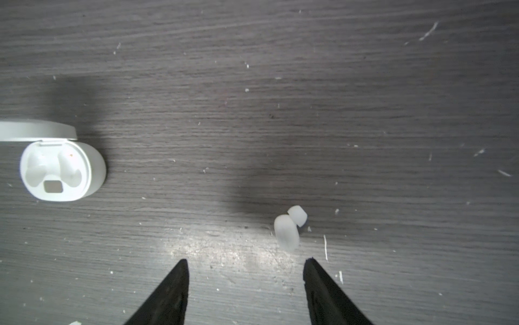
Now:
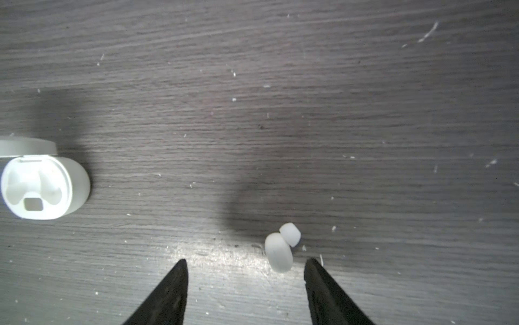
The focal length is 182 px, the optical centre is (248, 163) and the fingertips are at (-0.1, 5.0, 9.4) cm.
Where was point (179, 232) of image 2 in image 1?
[192, 215]
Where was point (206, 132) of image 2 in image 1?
[219, 120]
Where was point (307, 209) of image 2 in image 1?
[313, 193]
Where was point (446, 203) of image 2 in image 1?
[438, 188]
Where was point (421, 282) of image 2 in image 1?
[414, 259]
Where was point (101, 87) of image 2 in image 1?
[117, 76]
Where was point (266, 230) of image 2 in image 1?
[275, 212]
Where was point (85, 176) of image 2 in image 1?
[102, 161]
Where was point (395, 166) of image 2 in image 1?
[394, 154]
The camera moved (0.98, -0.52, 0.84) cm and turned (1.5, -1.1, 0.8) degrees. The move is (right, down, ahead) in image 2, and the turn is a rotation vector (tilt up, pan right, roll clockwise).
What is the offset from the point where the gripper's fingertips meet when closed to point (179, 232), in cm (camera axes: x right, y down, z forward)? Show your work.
In image 1: (192, 215)
Lens distortion: small
Without the rotation = (192, 215) rotated by (-1.5, 1.1, -0.8) degrees = (196, 221)
Parallax in x = 196 - 179 = 17 px
Pixels from centre = 196 - 248 = -52 px
Depth = (focal length * move right - pixels from centre * move ahead) / parallax = (182 * 0.98 - (-52) * 0.84) / 17 = (178.36 - (-43.68)) / 17 = 222.04 / 17 = 13.1 cm
Right of the camera: about -5.0 cm
Down from the camera: about 4.6 cm
From the fingertips = (right, down, depth) - fingertips = (-5.0, 4.6, 13.1) - (-0.1, 5.0, 9.4) = (-4.9, -0.4, 3.7) cm
Would the fingertips close on that exact spot? no
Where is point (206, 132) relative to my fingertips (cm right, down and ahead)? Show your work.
In image 1: (219, 120)
Lens distortion: small
Without the rotation = (219, 120) rotated by (-1.5, 1.1, -0.8) degrees = (222, 125)
Parallax in x = 222 - 206 = 16 px
Pixels from centre = 222 - 248 = -26 px
Depth = (focal length * move right - pixels from centre * move ahead) / parallax = (182 * 0.98 - (-26) * 0.84) / 16 = (178.36 - (-21.84)) / 16 = 200.2 / 16 = 12.5 cm
Right of the camera = (x - centre x) * depth / focal length = (206 - 248) * 12.5 / 182 = -2.9 cm
Down from the camera = (y - centre y) * depth / focal length = (132 - 163) * 12.5 / 182 = -2.1 cm
From the fingertips = (right, down, depth) - fingertips = (-2.9, -2.1, 12.5) - (-0.1, 5.0, 9.4) = (-2.8, -7.1, 3.1) cm
Would the fingertips close on that exact spot? no
